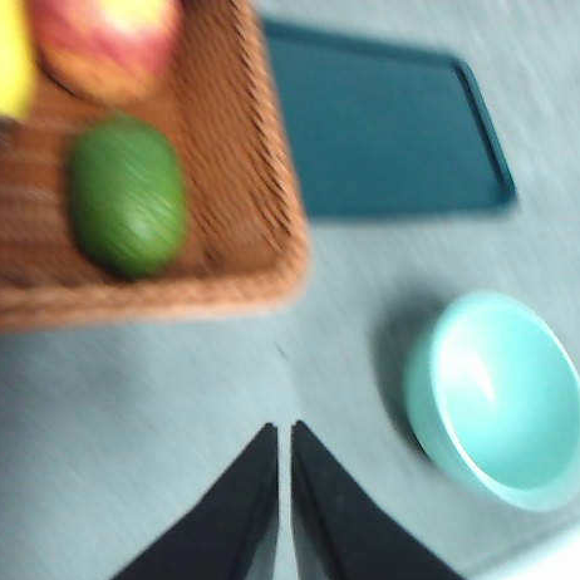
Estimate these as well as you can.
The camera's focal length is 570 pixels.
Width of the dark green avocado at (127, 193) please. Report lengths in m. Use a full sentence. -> The real width of the dark green avocado at (127, 193) is roughly 0.055 meters.
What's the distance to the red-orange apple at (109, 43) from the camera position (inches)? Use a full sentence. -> Relative to the camera, the red-orange apple at (109, 43) sits at a depth of 10.8 inches.
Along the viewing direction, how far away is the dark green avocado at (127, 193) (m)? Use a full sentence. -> From the lens, the dark green avocado at (127, 193) is about 0.255 meters away.
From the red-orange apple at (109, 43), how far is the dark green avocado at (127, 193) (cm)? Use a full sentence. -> The actual distance between the red-orange apple at (109, 43) and the dark green avocado at (127, 193) is close to 7.9 centimeters.
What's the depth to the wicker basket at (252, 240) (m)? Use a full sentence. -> The wicker basket at (252, 240) has a depth from the camera of 0.302 meters.
